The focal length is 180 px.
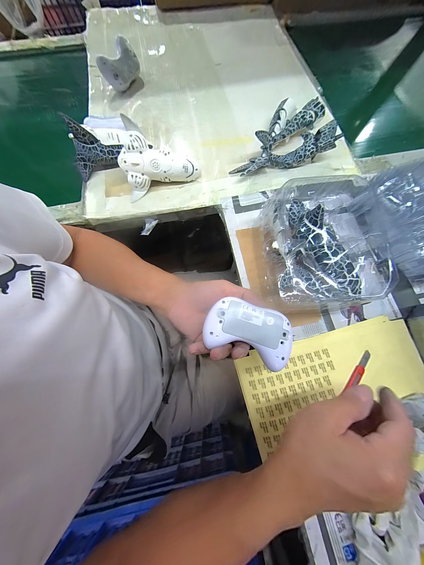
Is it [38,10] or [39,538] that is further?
[38,10]

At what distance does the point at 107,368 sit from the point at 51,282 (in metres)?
0.119

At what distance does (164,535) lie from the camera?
19.8cm

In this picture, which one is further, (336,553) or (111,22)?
(111,22)

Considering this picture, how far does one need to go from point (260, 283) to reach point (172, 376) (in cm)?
29.1

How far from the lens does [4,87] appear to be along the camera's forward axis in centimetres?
79.1

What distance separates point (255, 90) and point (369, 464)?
2.461 ft

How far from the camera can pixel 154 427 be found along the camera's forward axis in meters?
0.381

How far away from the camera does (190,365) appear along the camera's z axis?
0.448 m

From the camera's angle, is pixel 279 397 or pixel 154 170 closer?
pixel 279 397

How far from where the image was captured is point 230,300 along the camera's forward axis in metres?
0.234

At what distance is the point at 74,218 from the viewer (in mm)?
380

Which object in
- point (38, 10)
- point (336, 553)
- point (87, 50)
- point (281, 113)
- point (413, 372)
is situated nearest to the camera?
point (336, 553)

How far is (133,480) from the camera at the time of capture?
640mm

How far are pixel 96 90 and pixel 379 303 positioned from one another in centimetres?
86.4

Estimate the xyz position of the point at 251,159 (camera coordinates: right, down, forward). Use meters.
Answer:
(0.089, -0.280, 0.414)

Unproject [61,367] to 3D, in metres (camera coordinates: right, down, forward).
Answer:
(-0.139, 0.079, 0.168)

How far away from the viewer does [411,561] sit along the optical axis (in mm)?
222

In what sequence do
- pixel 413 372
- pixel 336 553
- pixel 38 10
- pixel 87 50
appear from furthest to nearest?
pixel 38 10
pixel 87 50
pixel 413 372
pixel 336 553

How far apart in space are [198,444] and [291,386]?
2.433 feet

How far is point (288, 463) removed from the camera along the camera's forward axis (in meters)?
0.170

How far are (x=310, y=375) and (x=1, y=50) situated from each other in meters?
1.246

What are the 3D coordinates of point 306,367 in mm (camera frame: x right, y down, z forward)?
(157, 142, 303)
